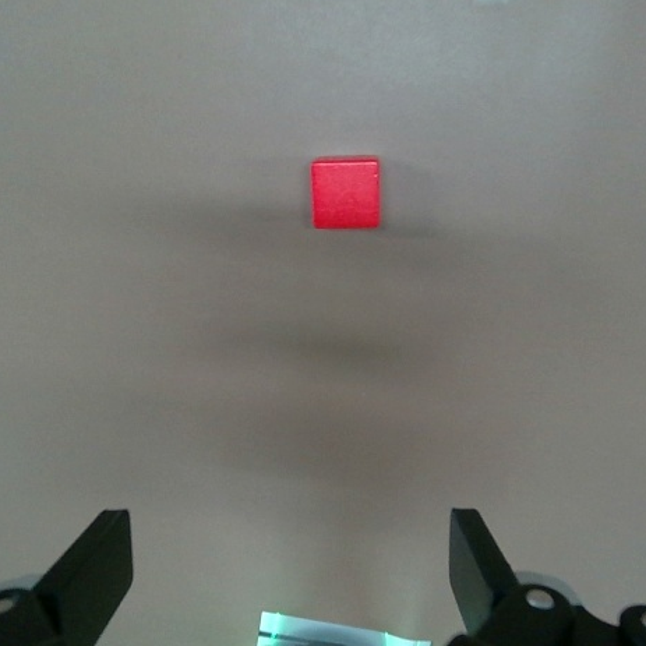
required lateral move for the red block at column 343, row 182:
right
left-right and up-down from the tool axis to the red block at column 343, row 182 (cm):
right 2; up 14
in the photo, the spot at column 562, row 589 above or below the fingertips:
below
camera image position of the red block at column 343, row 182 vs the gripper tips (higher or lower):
higher
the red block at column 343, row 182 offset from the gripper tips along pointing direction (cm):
24
